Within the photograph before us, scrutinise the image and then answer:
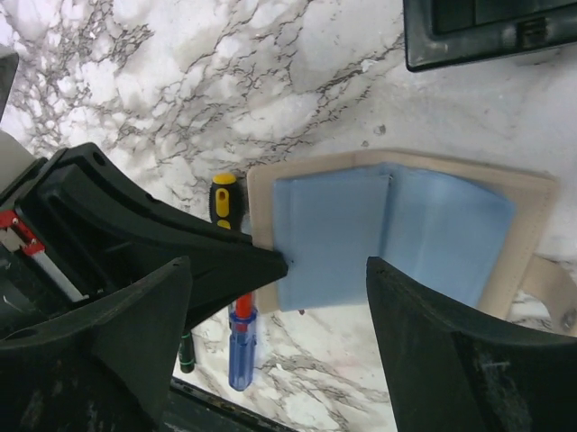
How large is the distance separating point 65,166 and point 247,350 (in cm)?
23.6

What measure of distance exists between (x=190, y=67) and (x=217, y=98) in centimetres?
3.5

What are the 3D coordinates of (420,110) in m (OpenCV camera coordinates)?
(0.070, -0.059, 0.191)

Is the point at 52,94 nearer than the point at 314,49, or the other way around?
the point at 314,49

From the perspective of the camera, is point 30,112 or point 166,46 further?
point 30,112

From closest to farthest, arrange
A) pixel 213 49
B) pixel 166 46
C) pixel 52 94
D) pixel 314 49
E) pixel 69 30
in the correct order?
pixel 314 49 → pixel 213 49 → pixel 166 46 → pixel 69 30 → pixel 52 94

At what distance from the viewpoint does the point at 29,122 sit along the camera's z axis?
46.7cm

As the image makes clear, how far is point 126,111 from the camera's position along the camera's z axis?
0.34 meters

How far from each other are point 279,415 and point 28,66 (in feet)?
1.62

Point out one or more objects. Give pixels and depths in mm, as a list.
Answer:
- blue credit cards (334, 238): 198 mm

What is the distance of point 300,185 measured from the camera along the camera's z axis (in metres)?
0.18

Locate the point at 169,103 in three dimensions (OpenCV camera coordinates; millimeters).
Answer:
(-105, -98, 301)

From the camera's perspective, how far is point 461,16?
0.10 meters

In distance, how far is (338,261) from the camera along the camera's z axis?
20.7 centimetres

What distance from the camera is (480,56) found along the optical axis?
0.341 ft

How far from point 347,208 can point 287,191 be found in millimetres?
35

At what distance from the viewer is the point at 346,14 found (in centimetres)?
19.7

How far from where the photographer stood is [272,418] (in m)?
0.36
